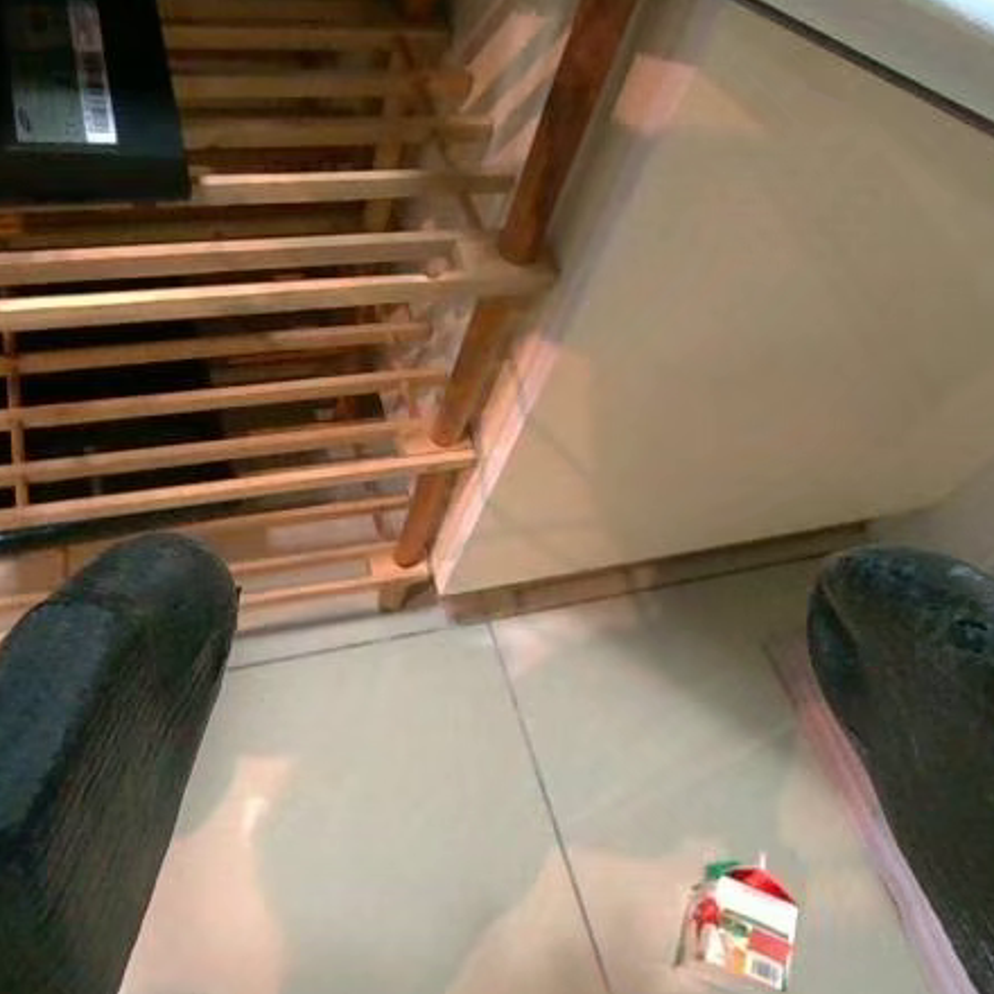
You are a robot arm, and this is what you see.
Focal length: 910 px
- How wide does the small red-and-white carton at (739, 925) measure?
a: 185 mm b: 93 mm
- b
